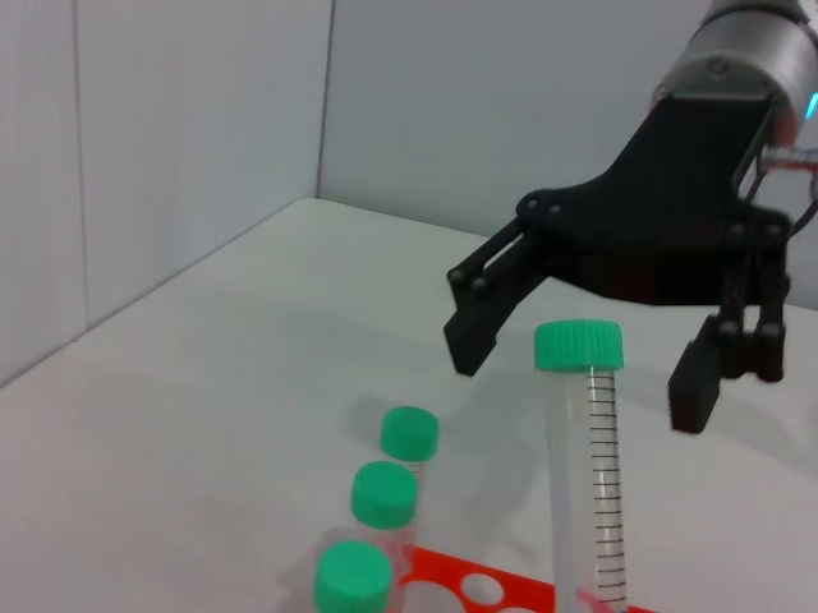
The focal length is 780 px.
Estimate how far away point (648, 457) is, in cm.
48.9
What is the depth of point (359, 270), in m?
0.682
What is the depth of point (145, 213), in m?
0.550
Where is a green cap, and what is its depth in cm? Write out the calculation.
Position in the image: (385, 488)
Opposite edges: (381, 529), (388, 463)
Size in pixels = √((388 − 381)² + (529 − 463)²) = 66 px
True size ≈ 2.1 cm
Distance = focal length × true size ÷ size in pixels = 780 × 2.1 ÷ 66 = 24.8 cm
